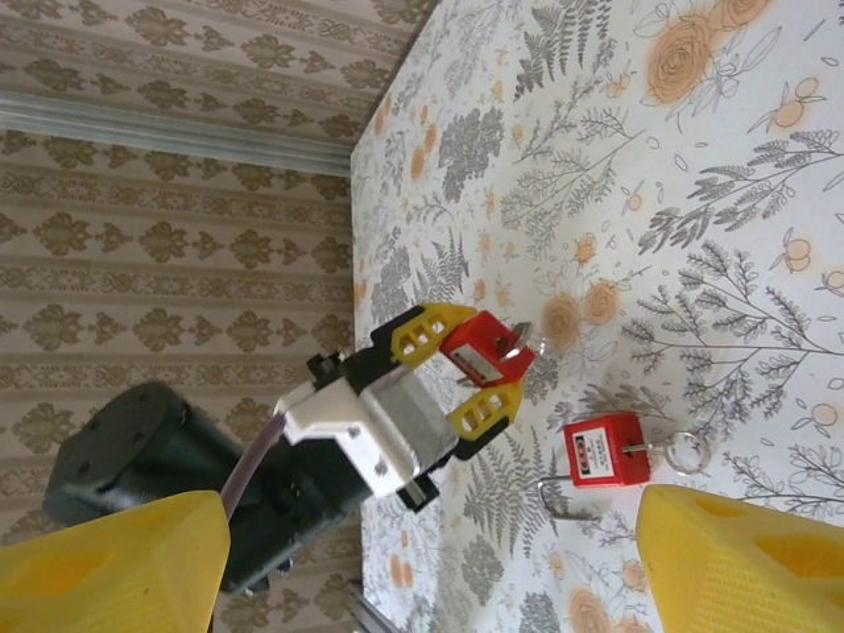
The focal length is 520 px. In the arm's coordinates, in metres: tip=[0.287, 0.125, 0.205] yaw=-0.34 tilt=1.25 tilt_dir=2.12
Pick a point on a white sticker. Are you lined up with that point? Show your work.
White sticker: pixel (590, 442)
Spot straight below the gripper: right of the image
Offset right in the image ≈ -0.158 m
Offset up in the image ≈ 0.002 m
Image right, in the arm's axes = (cos(yaw), sin(yaw)) = (cos(-0.34), sin(-0.34)) = (0.943, -0.333)
Image up, in the arm's axes = (-sin(yaw), cos(yaw)) = (0.333, 0.943)
Move = offset right × image right + offset up × image up = -0.158 × (0.943, -0.333) + 0.002 × (0.333, 0.943) = (-0.148, 0.054) m
Goal = tip + move = (0.287, 0.125) + (-0.148, 0.054) = (0.139, 0.179) m
Distance to move = √((-0.148)² + 0.054²) = 0.158 m
Lined up (within 0.02 m)? 0.158 ≥ 0.02, so no
